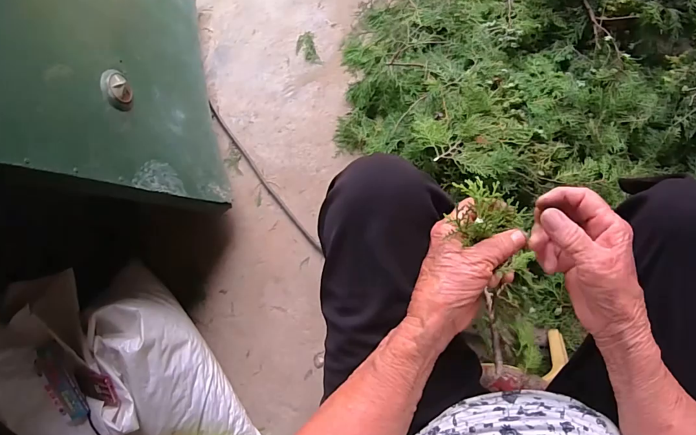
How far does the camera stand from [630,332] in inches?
9.03

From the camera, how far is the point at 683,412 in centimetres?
19.9

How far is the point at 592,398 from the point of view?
30.2cm

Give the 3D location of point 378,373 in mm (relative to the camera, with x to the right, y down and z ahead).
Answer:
(22, 122, 297)

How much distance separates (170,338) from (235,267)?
0.765 ft

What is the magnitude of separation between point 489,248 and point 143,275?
2.765 feet

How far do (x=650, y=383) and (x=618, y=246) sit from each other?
114 millimetres

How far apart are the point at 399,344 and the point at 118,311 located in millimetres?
629

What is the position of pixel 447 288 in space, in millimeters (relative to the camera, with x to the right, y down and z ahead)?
(75, 54, 294)

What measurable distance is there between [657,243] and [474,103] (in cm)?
41.5

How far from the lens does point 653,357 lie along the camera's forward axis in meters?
0.221

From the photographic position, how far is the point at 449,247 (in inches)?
12.10

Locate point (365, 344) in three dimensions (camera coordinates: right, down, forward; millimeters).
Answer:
(13, 107, 325)

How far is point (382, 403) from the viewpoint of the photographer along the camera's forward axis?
289 millimetres

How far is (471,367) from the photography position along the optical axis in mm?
387

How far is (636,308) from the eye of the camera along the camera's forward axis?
22.9 cm

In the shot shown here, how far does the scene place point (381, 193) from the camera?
12.85 inches
